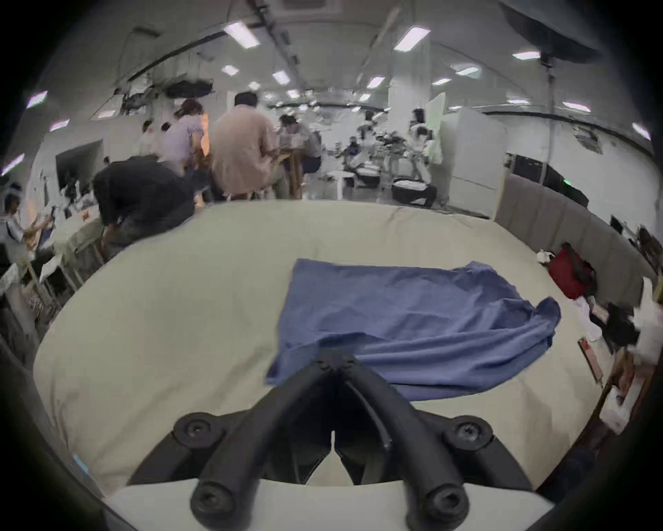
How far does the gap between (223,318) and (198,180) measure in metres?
1.514

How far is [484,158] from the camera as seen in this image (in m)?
2.212

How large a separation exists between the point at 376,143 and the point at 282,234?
3355 millimetres

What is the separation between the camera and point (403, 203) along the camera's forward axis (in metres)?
2.812

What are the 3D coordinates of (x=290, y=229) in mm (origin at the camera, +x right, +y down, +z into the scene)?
(-136, -120, 634)

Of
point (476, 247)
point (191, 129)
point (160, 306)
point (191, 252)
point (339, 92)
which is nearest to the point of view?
point (160, 306)

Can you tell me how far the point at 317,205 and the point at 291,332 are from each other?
0.691 m

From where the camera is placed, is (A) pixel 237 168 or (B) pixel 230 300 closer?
(B) pixel 230 300

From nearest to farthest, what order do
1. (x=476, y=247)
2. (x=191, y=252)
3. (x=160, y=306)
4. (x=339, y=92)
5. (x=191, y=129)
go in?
(x=160, y=306)
(x=191, y=252)
(x=476, y=247)
(x=191, y=129)
(x=339, y=92)

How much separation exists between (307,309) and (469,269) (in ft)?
1.382

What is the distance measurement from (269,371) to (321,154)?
2.691m

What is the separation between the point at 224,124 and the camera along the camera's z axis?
3.149 feet

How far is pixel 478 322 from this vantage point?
31.6 centimetres

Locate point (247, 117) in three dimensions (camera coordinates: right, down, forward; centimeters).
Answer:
(-56.2, -99.0, 98.3)

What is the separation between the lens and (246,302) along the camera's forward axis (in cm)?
34.9

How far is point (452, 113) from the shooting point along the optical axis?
215.4 cm

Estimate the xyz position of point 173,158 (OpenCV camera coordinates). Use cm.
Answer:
(-109.7, -74.4, 93.6)

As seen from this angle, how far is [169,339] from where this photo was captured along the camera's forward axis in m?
0.252

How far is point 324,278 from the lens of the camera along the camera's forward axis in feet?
1.352

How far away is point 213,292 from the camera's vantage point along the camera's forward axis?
0.363 m

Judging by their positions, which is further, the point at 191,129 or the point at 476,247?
the point at 191,129

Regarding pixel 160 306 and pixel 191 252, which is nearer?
pixel 160 306

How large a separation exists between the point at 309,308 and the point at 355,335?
0.326 feet
